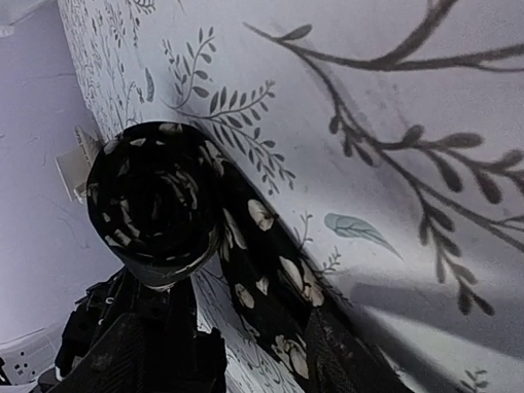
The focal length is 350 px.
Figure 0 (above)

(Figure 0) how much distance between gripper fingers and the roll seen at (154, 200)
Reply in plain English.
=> The Euclidean distance from the gripper fingertips to the roll seen at (154, 200) is 71 millimeters.
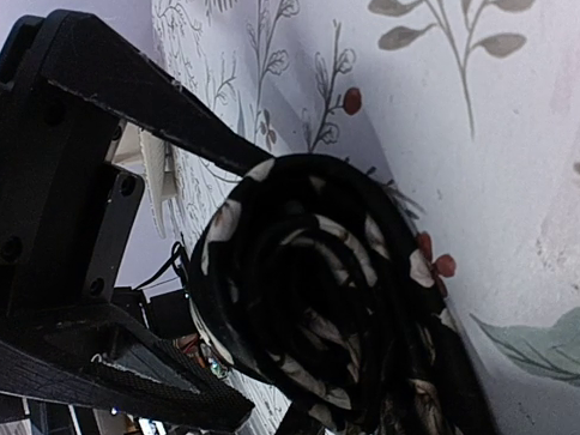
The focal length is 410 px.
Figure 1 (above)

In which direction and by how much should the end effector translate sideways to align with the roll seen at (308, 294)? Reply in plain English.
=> The lateral shift required before the jaws line up with the roll seen at (308, 294) is 9 millimeters left.
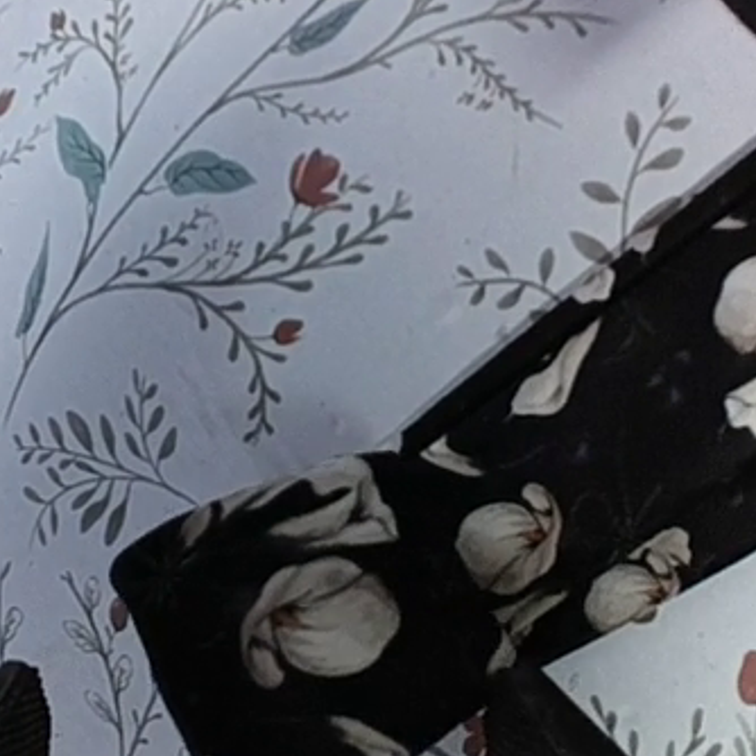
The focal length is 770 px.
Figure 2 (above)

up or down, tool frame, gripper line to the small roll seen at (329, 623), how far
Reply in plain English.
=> In the eye-in-hand camera, the up/down gap between the gripper's aim and the small roll seen at (329, 623) is 19 millimeters up.
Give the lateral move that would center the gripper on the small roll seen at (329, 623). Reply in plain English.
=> The TCP must translate sideways to align with the small roll seen at (329, 623), by 7 millimeters right.
